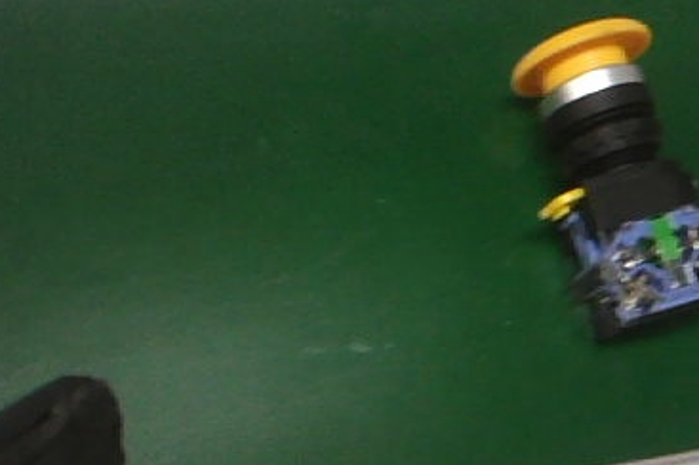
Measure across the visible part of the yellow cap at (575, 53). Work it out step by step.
Real size ≈ 4.0 cm
Endpoints: (513, 78), (646, 26)
Size in pixels = √((646 − 513)² + (78 − 26)²) = 143 px
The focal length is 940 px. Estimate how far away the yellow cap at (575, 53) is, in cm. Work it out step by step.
Depth = focal length × real size ÷ size in pixels = 940 × 4.0 ÷ 143 = 26.3 cm
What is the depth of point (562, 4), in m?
0.278
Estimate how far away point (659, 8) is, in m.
0.284
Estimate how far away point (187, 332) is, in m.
0.229
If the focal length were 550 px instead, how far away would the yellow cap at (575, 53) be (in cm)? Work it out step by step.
Depth = focal length × real size ÷ size in pixels = 550 × 4.0 ÷ 143 = 15.4 cm
